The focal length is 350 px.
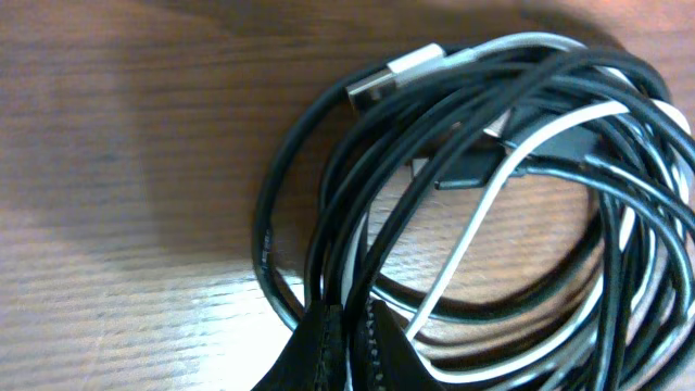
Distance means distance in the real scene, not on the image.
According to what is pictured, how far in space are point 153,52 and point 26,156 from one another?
0.132 ft

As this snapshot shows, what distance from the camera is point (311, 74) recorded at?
3.66 inches

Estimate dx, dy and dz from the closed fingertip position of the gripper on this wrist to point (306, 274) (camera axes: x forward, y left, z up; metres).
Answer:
(0.001, 0.011, 0.012)

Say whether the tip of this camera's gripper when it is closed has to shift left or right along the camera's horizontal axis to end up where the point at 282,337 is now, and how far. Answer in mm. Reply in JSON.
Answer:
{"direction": "left", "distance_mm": 21}

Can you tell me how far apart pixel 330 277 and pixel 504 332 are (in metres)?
0.077

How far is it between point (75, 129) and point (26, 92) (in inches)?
0.47

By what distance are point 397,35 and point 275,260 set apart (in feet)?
0.237

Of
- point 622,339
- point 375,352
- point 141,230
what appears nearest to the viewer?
point 375,352

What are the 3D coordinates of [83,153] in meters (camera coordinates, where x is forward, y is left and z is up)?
(0.087, 0.067, 0.010)

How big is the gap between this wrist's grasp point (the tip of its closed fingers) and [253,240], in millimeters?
34

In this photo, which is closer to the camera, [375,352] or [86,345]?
[375,352]

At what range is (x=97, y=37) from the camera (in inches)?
3.20

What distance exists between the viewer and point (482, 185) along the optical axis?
0.097 metres

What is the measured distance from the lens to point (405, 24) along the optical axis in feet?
0.309

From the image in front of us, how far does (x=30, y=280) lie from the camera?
9.3cm

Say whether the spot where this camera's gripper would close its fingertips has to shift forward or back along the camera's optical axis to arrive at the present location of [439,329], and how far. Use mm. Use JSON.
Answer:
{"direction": "forward", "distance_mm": 27}

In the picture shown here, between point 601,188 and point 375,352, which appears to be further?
point 601,188

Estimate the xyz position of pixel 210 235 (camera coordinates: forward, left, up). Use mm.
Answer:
(99, 40, -11)

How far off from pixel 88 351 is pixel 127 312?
0.017 meters

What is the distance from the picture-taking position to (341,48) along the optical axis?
9.3 centimetres

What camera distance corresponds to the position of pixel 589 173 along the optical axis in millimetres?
101

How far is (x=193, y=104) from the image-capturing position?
0.089 metres

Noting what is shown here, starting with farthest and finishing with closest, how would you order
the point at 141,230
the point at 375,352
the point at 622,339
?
the point at 622,339, the point at 141,230, the point at 375,352

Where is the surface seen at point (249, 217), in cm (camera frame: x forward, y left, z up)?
(10.0, 2.9, -0.6)

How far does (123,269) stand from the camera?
97 mm

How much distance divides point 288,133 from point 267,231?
2.9cm
